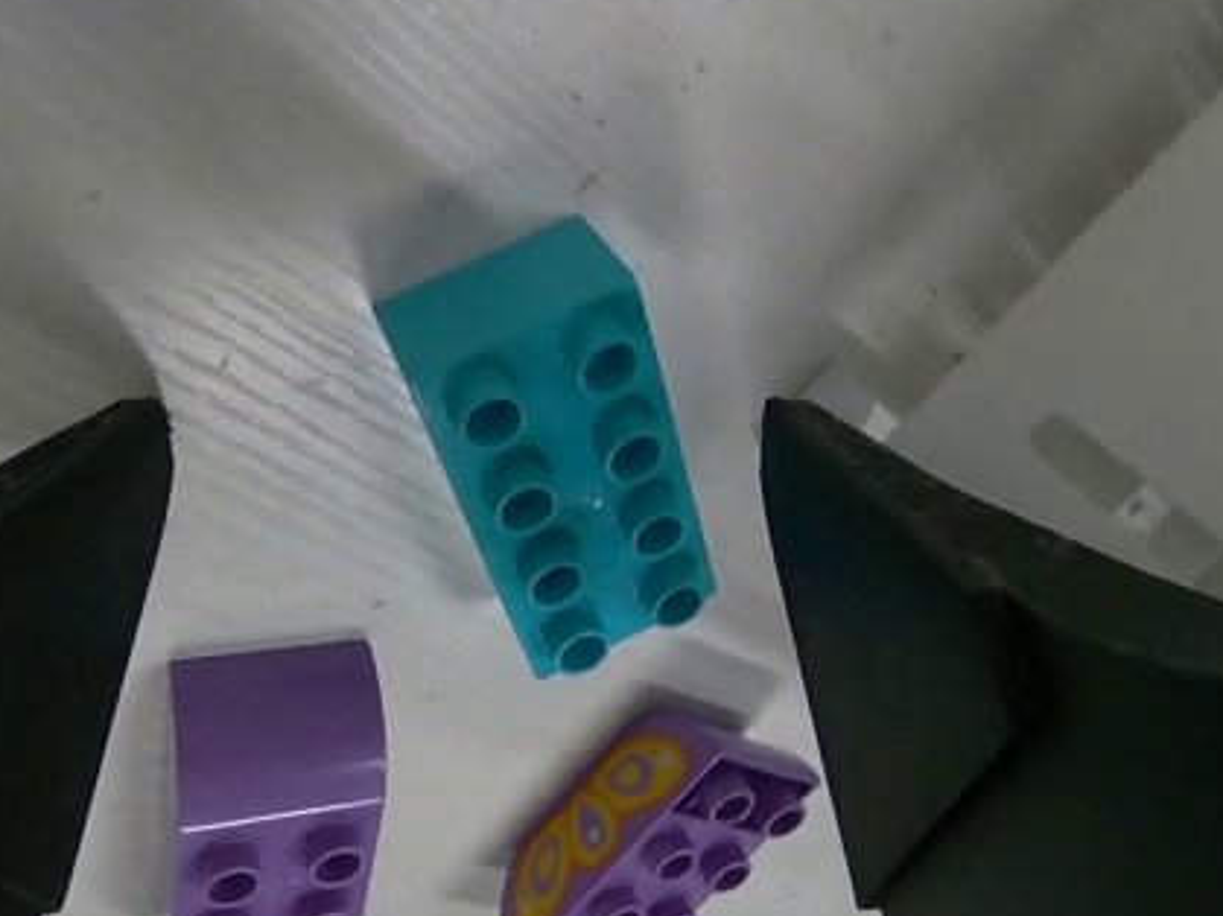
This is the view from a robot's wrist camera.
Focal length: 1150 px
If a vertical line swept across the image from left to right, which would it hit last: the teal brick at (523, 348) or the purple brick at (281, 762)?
the teal brick

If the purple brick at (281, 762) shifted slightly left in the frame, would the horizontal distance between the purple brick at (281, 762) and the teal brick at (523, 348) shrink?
no

